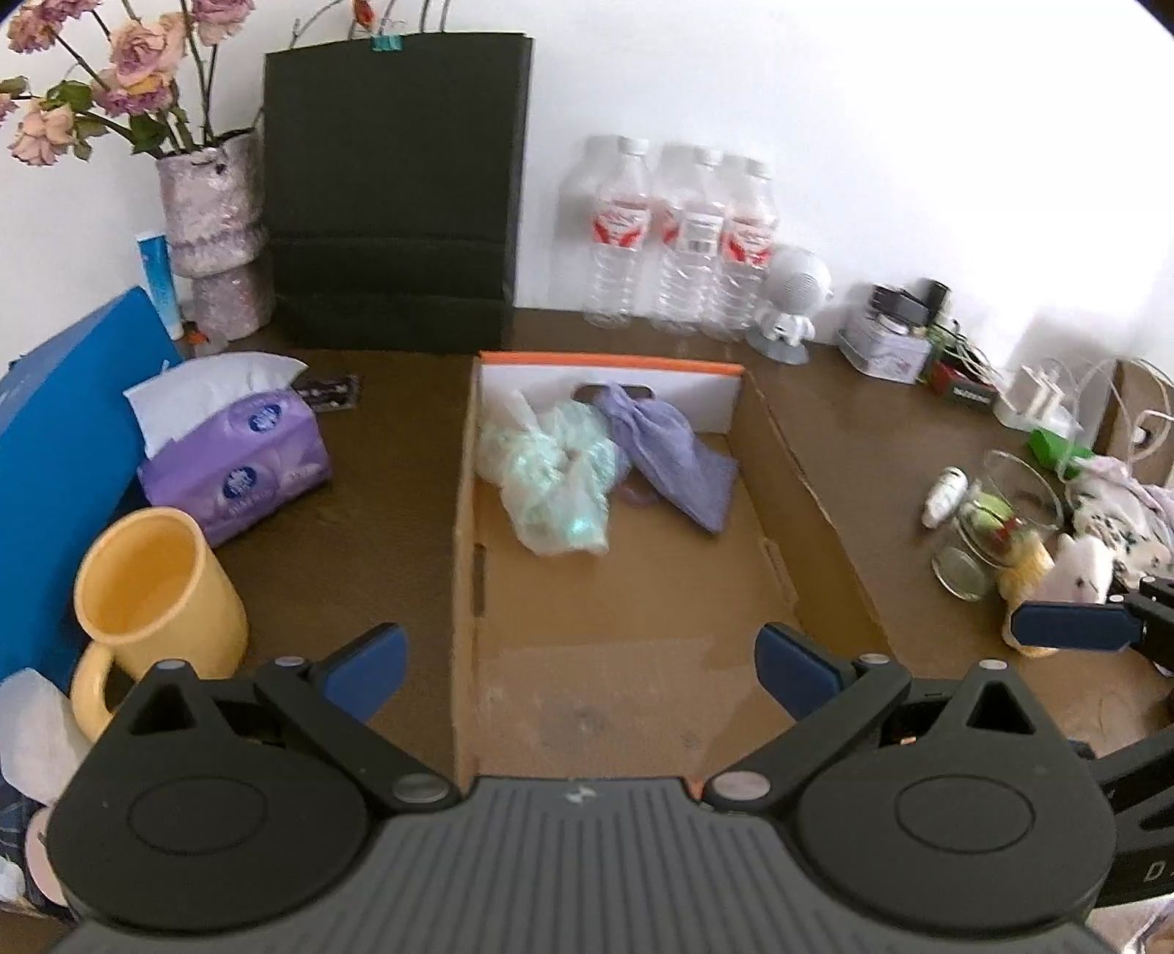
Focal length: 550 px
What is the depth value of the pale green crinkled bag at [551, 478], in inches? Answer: ~13.7 in
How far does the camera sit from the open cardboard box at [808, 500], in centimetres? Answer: ~34.3 cm
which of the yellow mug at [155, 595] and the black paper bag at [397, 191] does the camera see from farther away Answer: the black paper bag
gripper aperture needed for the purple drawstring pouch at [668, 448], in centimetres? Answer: ~5.3 cm
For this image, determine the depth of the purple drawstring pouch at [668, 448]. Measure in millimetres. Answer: ~393 mm
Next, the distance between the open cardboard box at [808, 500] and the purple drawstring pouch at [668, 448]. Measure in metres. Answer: ~0.107 m
